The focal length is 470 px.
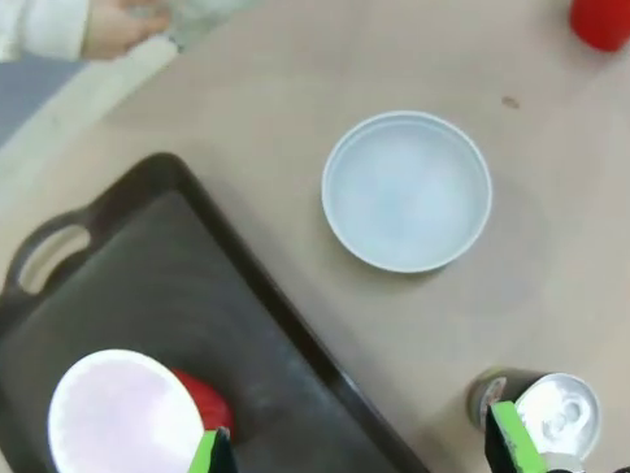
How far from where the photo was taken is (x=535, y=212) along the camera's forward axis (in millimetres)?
335

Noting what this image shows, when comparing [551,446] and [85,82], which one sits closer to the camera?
[551,446]

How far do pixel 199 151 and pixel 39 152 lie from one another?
4.503 feet

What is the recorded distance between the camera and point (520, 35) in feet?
1.227

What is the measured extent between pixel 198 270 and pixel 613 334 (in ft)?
1.065

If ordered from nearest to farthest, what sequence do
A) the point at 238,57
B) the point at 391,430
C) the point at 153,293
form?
the point at 391,430 < the point at 153,293 < the point at 238,57

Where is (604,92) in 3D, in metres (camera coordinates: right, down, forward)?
(0.257, -0.130, 0.352)

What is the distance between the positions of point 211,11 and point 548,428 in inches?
18.25

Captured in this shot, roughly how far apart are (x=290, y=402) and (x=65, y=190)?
272 mm

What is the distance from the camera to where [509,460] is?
100 millimetres

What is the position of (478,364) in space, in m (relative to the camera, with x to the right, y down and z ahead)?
(0.117, 0.091, 0.314)

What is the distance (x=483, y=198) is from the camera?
296 mm

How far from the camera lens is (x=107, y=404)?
0.854ft

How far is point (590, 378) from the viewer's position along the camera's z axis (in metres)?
0.300

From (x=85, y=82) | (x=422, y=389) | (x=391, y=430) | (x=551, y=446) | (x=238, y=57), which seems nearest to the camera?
(x=551, y=446)

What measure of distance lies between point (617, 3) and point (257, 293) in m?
0.365

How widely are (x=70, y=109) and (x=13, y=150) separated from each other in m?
0.267

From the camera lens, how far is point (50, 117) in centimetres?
145.9

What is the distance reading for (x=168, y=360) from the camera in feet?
1.104

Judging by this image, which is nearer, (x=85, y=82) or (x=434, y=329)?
(x=434, y=329)

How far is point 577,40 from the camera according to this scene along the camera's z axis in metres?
0.367

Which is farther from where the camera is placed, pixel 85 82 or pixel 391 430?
pixel 85 82

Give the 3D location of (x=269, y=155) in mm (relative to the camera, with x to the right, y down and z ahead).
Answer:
(-36, -65, 371)
